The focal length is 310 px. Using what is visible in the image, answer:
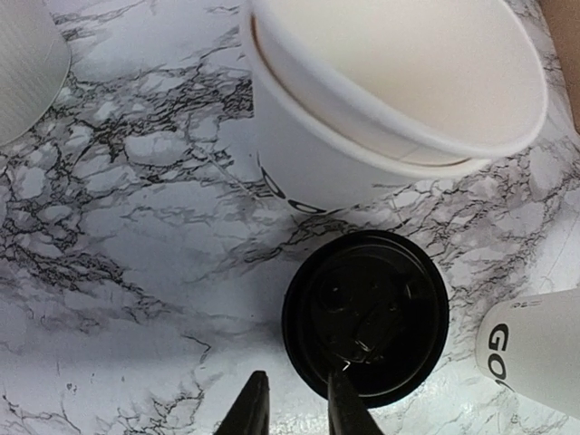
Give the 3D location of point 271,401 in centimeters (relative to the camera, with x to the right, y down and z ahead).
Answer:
(-1.3, 9.9, 15.1)

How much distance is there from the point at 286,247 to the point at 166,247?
0.219 ft

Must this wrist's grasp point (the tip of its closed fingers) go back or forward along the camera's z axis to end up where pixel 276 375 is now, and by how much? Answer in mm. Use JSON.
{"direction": "forward", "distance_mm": 61}

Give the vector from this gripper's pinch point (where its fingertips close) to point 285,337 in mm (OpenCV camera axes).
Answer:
(-6, -1, 40)

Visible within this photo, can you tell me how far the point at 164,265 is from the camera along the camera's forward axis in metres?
0.155

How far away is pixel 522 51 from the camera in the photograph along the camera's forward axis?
67 mm

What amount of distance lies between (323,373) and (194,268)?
0.281ft

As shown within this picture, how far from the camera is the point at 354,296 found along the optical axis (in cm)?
15.1

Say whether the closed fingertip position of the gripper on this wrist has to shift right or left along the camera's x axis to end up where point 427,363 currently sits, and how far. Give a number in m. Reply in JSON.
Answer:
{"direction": "right", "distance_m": 0.069}

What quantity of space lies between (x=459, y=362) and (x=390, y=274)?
3.70 inches

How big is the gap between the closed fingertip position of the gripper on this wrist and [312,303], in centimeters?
5.3

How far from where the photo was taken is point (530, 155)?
224 mm

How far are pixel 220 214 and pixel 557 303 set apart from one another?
0.647ft

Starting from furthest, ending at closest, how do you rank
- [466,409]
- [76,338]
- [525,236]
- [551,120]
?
[551,120], [525,236], [466,409], [76,338]

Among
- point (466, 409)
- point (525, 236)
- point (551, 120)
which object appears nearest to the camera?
point (466, 409)

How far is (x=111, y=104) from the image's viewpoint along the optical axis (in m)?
0.165

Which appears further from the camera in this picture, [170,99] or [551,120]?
[551,120]

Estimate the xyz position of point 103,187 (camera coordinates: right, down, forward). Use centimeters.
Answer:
(-11.3, -2.1, 15.6)

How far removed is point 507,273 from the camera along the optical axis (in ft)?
0.636

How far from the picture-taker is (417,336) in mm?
150

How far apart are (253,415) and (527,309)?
6.66 inches

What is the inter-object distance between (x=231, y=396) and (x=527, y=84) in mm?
188

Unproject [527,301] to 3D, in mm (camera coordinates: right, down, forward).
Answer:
(147, 49, 152)

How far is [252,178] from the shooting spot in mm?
172

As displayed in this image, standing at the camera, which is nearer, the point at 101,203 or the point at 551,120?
the point at 101,203

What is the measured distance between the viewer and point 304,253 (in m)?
0.170

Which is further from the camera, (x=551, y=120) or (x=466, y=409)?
(x=551, y=120)
